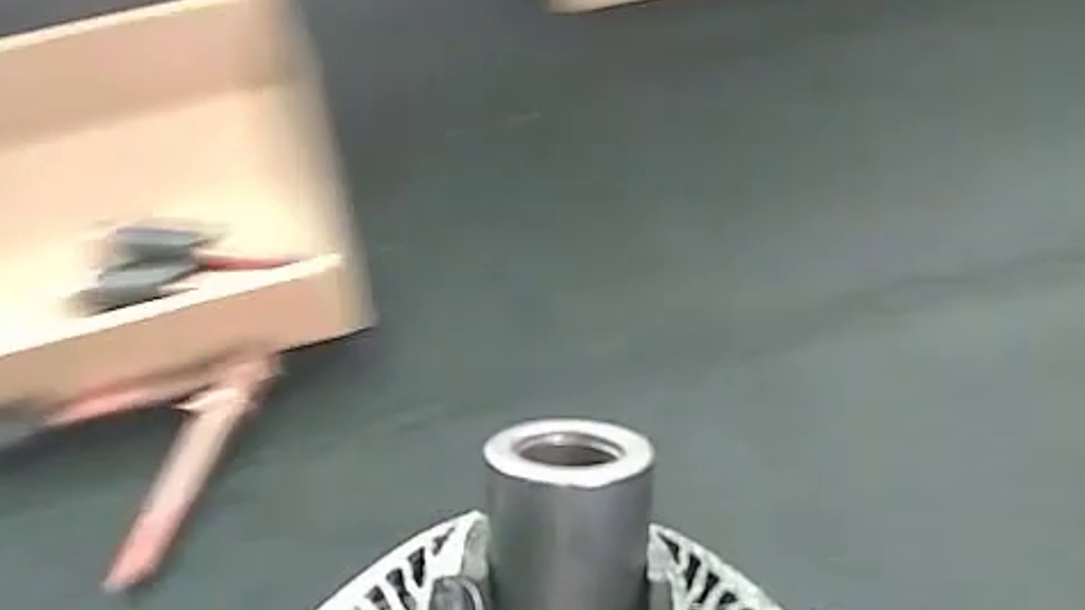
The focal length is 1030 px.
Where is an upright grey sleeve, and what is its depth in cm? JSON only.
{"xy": [572, 592], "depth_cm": 11.9}
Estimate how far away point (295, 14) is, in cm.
48.2
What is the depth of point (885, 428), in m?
0.356
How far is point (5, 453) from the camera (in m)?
0.367
